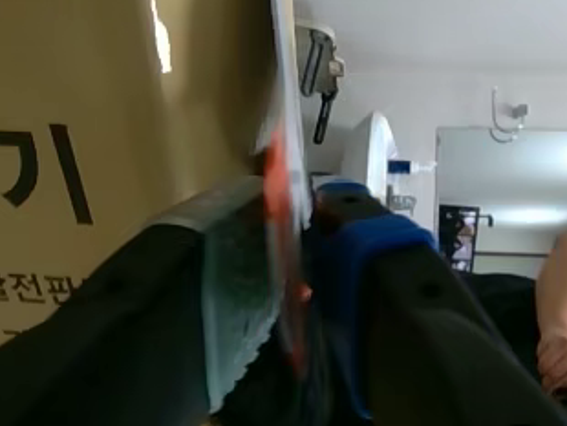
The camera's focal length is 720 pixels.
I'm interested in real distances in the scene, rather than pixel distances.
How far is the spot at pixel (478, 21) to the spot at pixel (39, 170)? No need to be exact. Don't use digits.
Two hundred ten centimetres.
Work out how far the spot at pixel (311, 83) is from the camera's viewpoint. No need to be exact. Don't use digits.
Two hundred eleven centimetres.
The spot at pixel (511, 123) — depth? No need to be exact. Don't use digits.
Two hundred forty-two centimetres.
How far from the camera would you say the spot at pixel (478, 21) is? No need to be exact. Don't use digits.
Two hundred six centimetres.
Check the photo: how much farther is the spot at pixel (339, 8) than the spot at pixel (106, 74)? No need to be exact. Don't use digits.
One hundred ninety-six centimetres.
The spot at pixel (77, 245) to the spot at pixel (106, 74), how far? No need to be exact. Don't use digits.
Four centimetres.
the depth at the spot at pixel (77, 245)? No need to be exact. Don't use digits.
Fourteen centimetres.
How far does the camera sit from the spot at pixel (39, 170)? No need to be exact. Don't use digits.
Thirteen centimetres.
